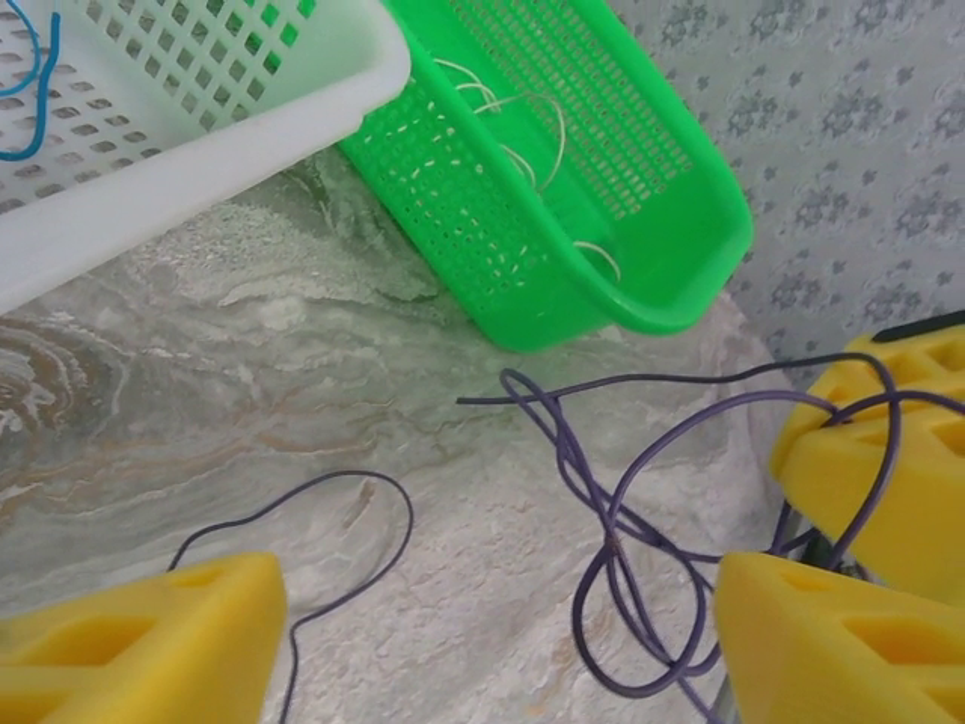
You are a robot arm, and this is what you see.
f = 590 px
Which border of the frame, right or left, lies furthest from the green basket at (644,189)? left
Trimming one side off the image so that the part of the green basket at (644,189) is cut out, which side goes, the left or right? right
